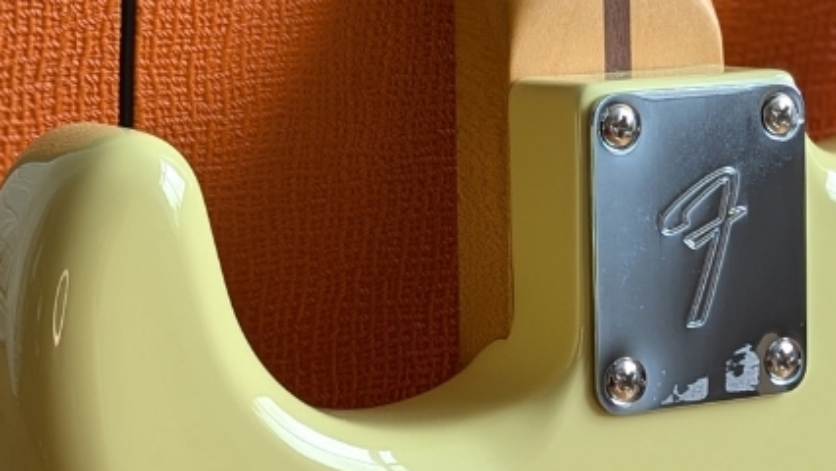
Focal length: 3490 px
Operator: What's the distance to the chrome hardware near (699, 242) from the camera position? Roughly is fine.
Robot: Close to 693 mm.
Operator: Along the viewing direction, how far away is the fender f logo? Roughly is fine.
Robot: Approximately 694 mm.
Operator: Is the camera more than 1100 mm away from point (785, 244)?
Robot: no
